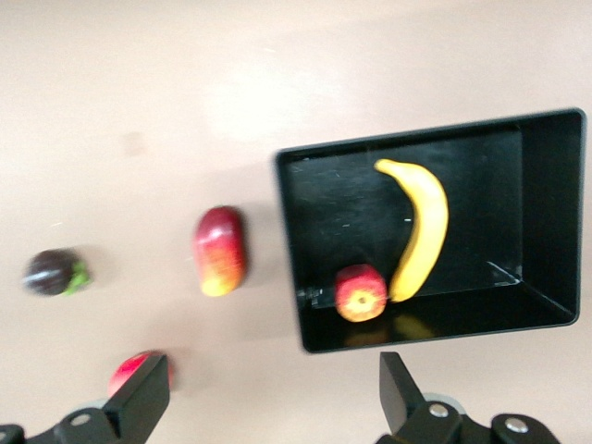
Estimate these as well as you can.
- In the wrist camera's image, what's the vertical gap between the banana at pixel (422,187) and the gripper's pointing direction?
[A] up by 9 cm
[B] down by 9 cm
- [A] up by 9 cm
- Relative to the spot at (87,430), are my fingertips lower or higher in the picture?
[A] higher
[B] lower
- [A] higher
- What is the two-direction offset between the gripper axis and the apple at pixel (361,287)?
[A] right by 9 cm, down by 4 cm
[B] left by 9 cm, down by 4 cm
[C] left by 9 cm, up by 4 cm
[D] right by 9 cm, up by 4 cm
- [A] right by 9 cm, down by 4 cm
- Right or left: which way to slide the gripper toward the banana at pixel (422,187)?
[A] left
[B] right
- [B] right
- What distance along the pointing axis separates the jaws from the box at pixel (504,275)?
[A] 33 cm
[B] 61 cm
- [A] 33 cm
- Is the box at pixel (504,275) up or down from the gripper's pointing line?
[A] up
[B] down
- [B] down
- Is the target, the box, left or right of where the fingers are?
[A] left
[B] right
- [B] right
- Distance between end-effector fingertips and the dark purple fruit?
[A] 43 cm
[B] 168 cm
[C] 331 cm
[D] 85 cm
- [A] 43 cm
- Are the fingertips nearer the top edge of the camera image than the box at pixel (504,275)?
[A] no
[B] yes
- [A] no
